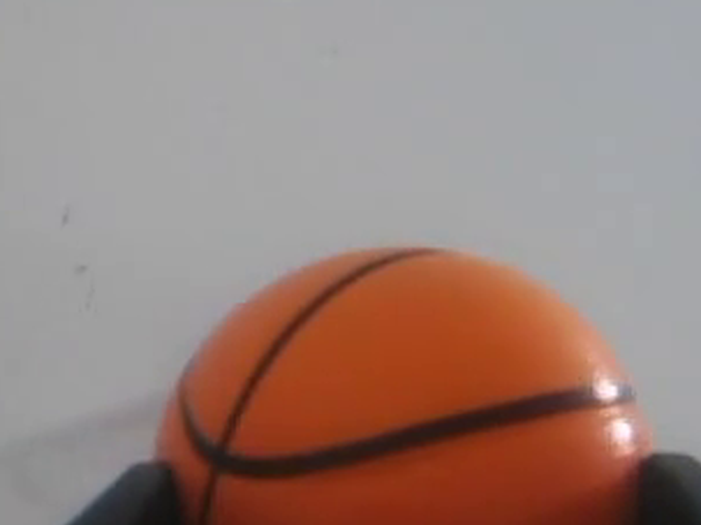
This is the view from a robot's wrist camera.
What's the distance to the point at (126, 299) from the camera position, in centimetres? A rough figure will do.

About 23 centimeters.

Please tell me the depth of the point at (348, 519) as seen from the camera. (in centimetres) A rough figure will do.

About 11 centimeters.

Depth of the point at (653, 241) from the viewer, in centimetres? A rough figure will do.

About 36 centimeters.

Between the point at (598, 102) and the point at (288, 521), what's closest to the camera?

The point at (288, 521).

